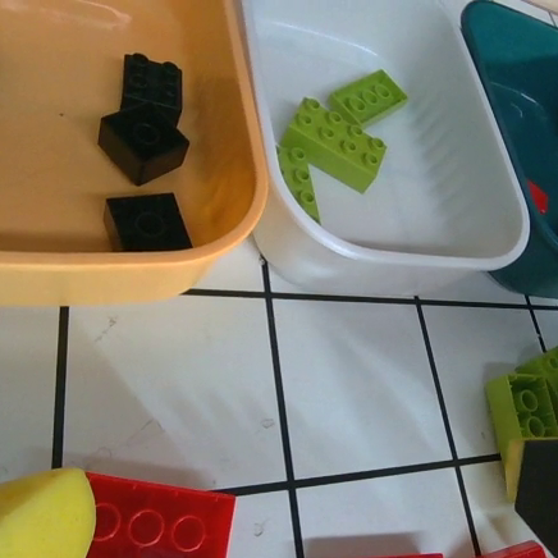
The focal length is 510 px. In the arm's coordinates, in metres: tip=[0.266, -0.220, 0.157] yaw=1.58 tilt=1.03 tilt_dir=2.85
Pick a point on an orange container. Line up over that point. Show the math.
Orange container: at (54, 115)
Spot straight below the gripper: (191, 538)
Offset right in the picture ≈ -0.096 m
Offset up in the picture ≈ 0.200 m
Picture right, in the arm's axes = (cos(yaw), sin(yaw)) = (cos(1.58), sin(1.58)) = (-0.009, 1.000)
Picture up, in the arm's axes = (-sin(yaw), cos(yaw)) = (-1.000, -0.009)
Move = offset right * picture right + offset up * picture up = -0.096 * (-0.009, 1.000) + 0.200 * (-1.000, -0.009) = (-0.199, -0.098) m
Goal = tip + move = (0.266, -0.220) + (-0.199, -0.098) = (0.067, -0.318) m
Distance to move = sqrt((-0.199)^2 + (-0.098)^2) = 0.222 m
Lined up already (within 0.02 m)? 0.222 >= 0.02, so no
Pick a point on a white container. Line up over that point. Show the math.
White container: at (438, 192)
Spot straight below the gripper: (191, 538)
Offset right in the picture ≈ 0.142 m
Offset up in the picture ≈ 0.230 m
Picture right, in the arm's axes = (cos(yaw), sin(yaw)) = (cos(1.58), sin(1.58)) = (-0.009, 1.000)
Picture up, in the arm's axes = (-sin(yaw), cos(yaw)) = (-1.000, -0.009)
Move = offset right * picture right + offset up * picture up = 0.142 * (-0.009, 1.000) + 0.230 * (-1.000, -0.009) = (-0.231, 0.140) m
Goal = tip + move = (0.266, -0.220) + (-0.231, 0.140) = (0.035, -0.080) m
Distance to move = sqrt((-0.231)^2 + 0.140^2) = 0.270 m
Lined up already (within 0.02 m)? 0.270 >= 0.02, so no
